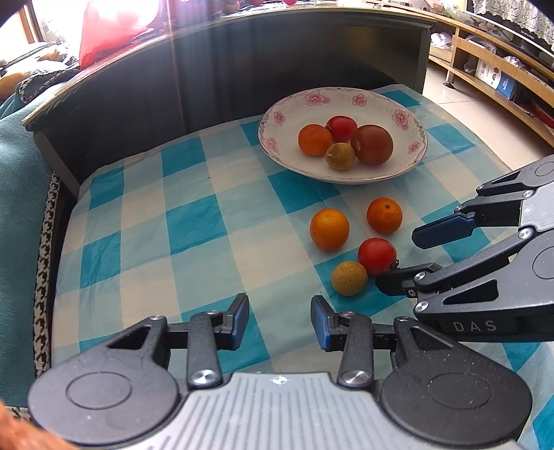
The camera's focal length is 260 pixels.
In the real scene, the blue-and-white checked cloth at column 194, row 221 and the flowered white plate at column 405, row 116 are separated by ten inches, point to point.
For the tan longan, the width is one inch.
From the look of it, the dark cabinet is eleven inches from the camera.
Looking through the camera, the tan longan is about seven inches away.
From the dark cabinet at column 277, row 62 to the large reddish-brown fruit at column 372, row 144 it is seven inches.
